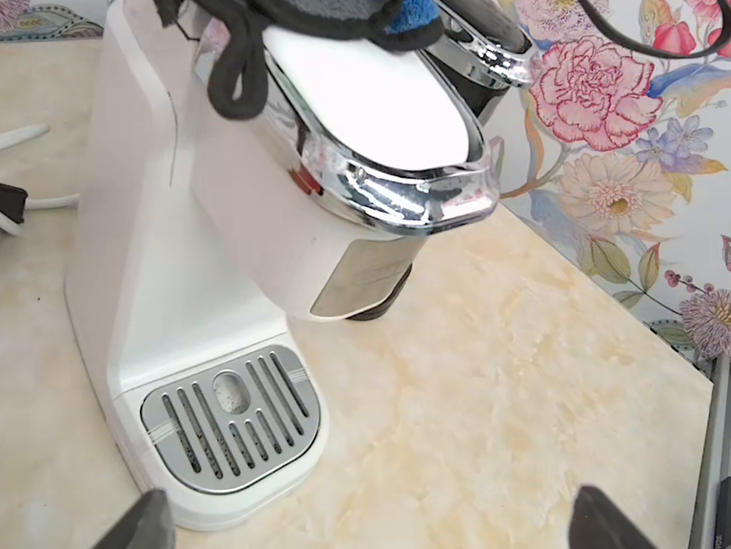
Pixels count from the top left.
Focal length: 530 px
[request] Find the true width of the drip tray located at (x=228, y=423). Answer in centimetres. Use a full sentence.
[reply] The span of the drip tray located at (x=228, y=423) from edge to edge is 10 cm.
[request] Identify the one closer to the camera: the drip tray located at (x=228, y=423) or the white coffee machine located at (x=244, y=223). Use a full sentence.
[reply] When the drip tray located at (x=228, y=423) and the white coffee machine located at (x=244, y=223) are compared by distance to the camera, the closer is the white coffee machine.
